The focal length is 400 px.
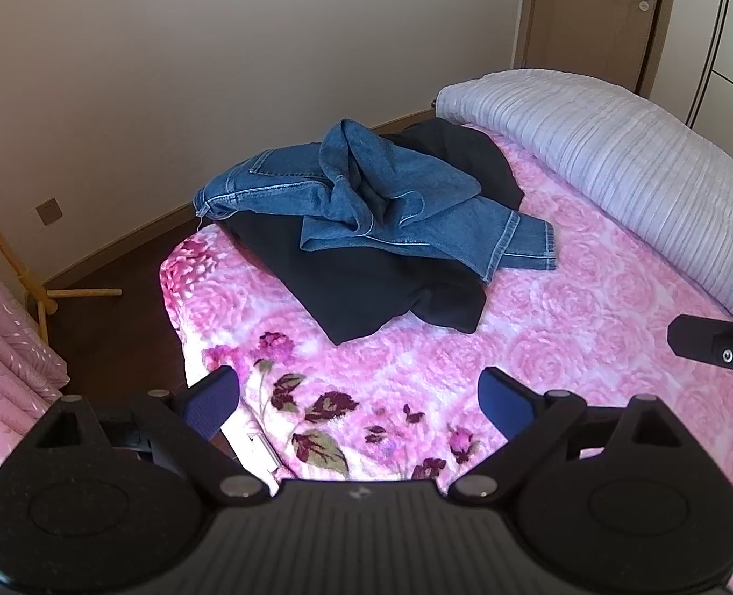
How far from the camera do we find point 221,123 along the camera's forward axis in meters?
1.375

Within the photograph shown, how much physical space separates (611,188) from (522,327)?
401mm

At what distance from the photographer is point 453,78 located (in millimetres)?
1965

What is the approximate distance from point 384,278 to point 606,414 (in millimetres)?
464

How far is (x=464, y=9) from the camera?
1.658 metres

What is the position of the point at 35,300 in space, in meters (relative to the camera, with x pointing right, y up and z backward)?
(-1.206, -0.027, -1.075)

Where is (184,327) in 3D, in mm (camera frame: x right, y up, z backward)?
(-292, -49, -590)

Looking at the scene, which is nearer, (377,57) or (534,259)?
(534,259)

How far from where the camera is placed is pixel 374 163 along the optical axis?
2.055 feet

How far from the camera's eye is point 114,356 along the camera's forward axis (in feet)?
3.901

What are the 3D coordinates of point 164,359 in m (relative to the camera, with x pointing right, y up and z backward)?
(-0.675, -0.213, -1.202)

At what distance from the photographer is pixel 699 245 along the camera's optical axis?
0.562m

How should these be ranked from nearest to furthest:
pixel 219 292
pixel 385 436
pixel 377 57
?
1. pixel 385 436
2. pixel 219 292
3. pixel 377 57

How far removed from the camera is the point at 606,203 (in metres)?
0.710

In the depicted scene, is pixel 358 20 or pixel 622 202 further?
pixel 358 20

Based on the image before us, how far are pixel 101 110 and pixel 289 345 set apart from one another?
1.164 metres

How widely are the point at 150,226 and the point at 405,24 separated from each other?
146.7 centimetres

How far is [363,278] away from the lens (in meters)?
0.547

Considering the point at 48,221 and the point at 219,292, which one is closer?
the point at 219,292

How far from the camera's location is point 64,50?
0.789 m

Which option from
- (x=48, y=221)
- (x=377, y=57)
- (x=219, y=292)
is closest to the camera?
(x=219, y=292)

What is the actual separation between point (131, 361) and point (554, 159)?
4.586 feet

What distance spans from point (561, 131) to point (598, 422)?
2.858 feet
